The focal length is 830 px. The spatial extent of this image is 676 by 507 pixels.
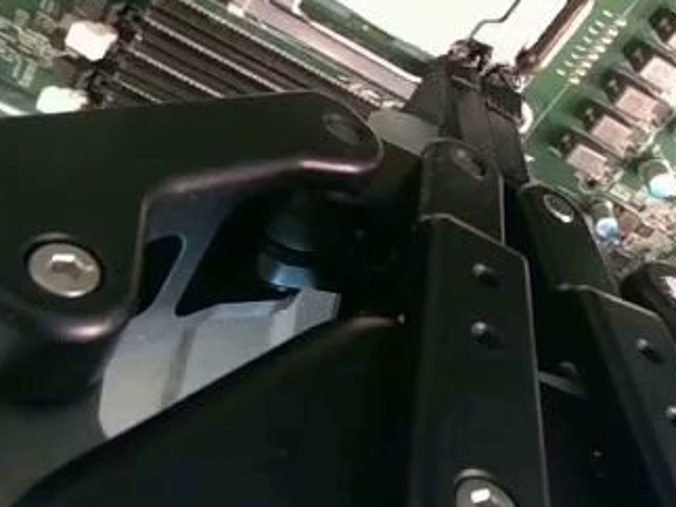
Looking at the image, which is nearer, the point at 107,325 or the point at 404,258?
the point at 107,325

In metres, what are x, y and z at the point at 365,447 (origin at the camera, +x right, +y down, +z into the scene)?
(0.003, 0.017, 0.076)

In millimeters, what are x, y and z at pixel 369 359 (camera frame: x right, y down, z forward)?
(3, 11, 86)

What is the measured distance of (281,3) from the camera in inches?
7.86

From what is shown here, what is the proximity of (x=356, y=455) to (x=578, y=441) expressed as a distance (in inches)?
1.01

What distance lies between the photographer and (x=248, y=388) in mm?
77

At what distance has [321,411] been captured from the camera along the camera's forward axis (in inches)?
3.07

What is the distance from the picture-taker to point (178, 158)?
9.3 cm

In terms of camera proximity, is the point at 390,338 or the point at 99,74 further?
the point at 99,74

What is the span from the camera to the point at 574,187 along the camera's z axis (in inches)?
9.28

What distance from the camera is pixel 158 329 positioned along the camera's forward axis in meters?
0.101

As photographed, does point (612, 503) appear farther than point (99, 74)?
No

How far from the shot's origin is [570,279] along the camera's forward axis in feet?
0.350

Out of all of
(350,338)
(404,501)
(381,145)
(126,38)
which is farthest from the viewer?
(126,38)

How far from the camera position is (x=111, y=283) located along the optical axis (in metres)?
0.075

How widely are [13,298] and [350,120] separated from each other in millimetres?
57

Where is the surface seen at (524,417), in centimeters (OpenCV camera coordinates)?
(1.7, 1.5, 7.6)

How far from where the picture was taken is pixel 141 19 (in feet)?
0.667

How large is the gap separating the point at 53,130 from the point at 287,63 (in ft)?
0.432

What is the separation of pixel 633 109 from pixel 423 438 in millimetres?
167

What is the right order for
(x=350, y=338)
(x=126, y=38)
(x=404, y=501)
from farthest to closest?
1. (x=126, y=38)
2. (x=350, y=338)
3. (x=404, y=501)

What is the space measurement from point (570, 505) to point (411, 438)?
0.76 inches
